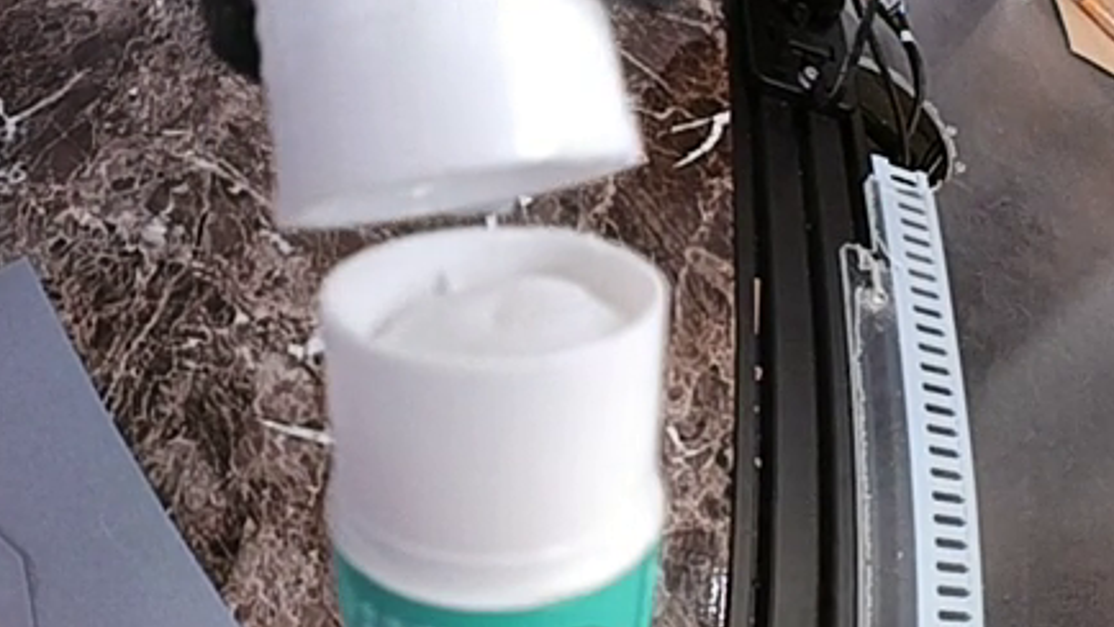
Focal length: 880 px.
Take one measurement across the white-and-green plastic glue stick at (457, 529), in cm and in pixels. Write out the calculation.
Physical size ~ 2.1 cm
Edges: (329, 529), (663, 529)
Apparent size = 663 - 329 = 334 px
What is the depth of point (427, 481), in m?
0.047
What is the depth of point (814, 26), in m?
0.494
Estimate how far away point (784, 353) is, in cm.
36.6
